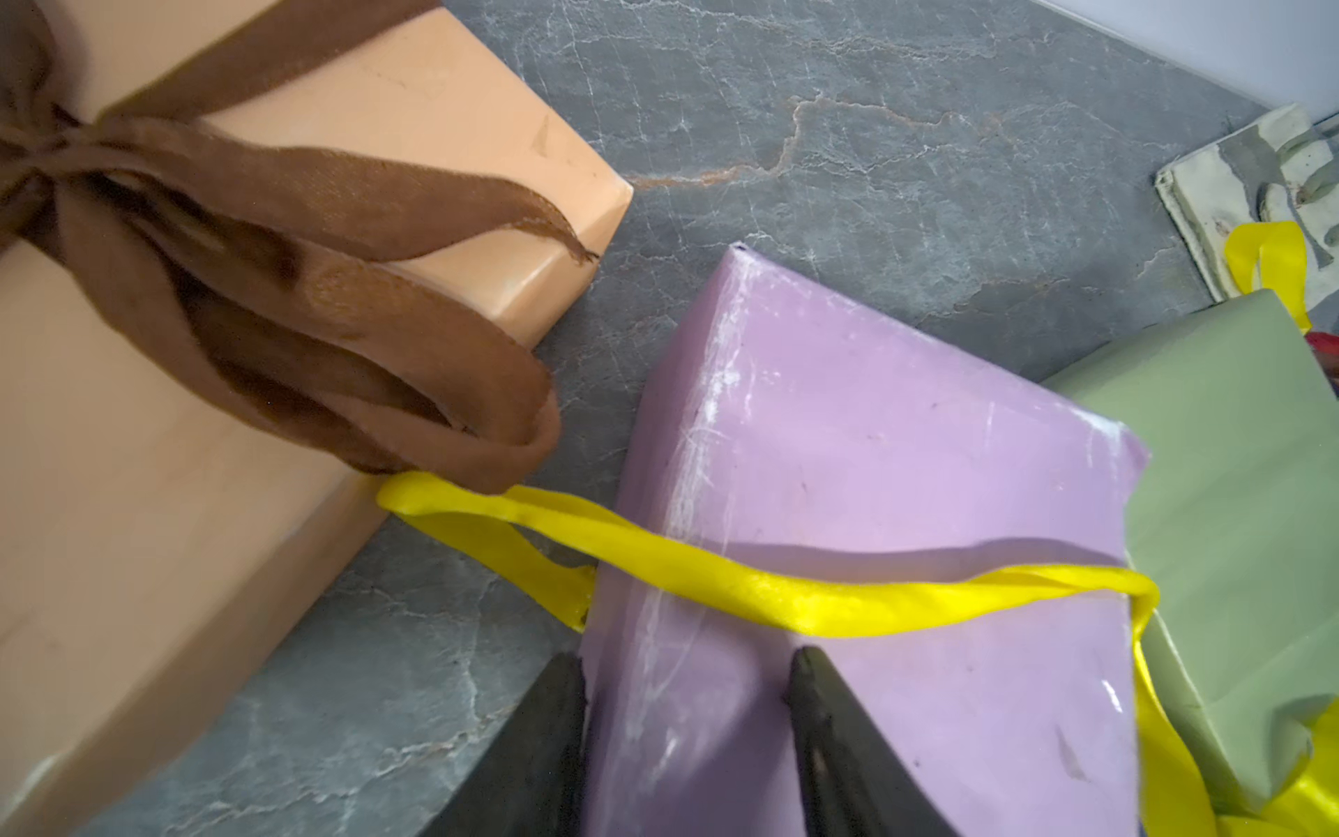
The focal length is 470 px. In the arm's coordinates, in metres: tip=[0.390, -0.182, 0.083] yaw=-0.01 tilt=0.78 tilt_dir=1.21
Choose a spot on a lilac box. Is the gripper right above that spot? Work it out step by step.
Lilac box: at (839, 451)
Spot straight below the gripper: (675, 678)
Gap right in the picture ≈ 0.034 m
Gap up in the picture ≈ 0.043 m
Picture right, in the arm's axes = (cos(yaw), sin(yaw)) = (cos(-0.01), sin(-0.01)) = (1.000, -0.010)
Picture up, in the arm's axes = (-sin(yaw), cos(yaw)) = (0.010, 1.000)
Move = gap right * picture right + gap up * picture up = 0.034 * (1.000, -0.010) + 0.043 * (0.010, 1.000) = (0.034, 0.043) m
New position = tip + move = (0.390, -0.182) + (0.034, 0.043) = (0.424, -0.139) m
Distance to move = sqrt(0.034^2 + 0.043^2) = 0.055 m
Lined up (within 0.02 m)? 0.055 >= 0.02, so no
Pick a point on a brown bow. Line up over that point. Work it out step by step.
Brown bow: at (220, 242)
Spot straight below the gripper: (675, 678)
Gap right in the picture ≈ -0.088 m
Gap up in the picture ≈ 0.074 m
Picture right, in the arm's axes = (cos(yaw), sin(yaw)) = (cos(-0.01), sin(-0.01)) = (1.000, -0.010)
Picture up, in the arm's axes = (-sin(yaw), cos(yaw)) = (0.010, 1.000)
Move = gap right * picture right + gap up * picture up = -0.088 * (1.000, -0.010) + 0.074 * (0.010, 1.000) = (-0.087, 0.075) m
New position = tip + move = (0.390, -0.182) + (-0.087, 0.075) = (0.303, -0.107) m
Distance to move = sqrt((-0.087)^2 + 0.075^2) = 0.115 m
Lined up before the move (within 0.02 m)? 0.115 >= 0.02, so no
